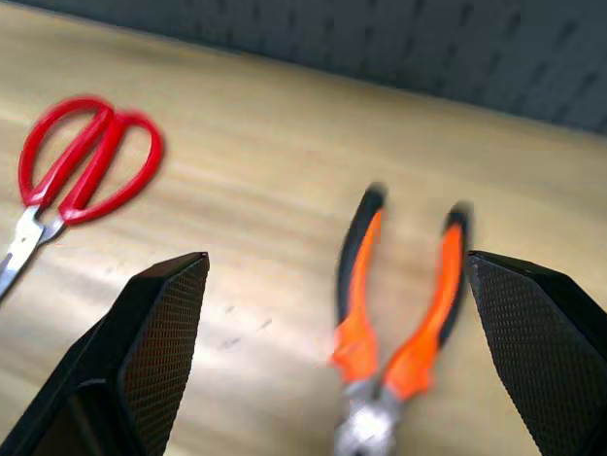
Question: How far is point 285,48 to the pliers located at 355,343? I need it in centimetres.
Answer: 19.8 cm

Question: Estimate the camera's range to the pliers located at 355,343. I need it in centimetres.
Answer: 17.7 cm

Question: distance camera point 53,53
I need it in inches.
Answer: 11.5 in

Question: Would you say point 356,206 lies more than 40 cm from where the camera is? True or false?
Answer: false

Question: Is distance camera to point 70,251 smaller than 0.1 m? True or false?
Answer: false

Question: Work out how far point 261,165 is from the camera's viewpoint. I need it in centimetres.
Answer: 24.0 cm

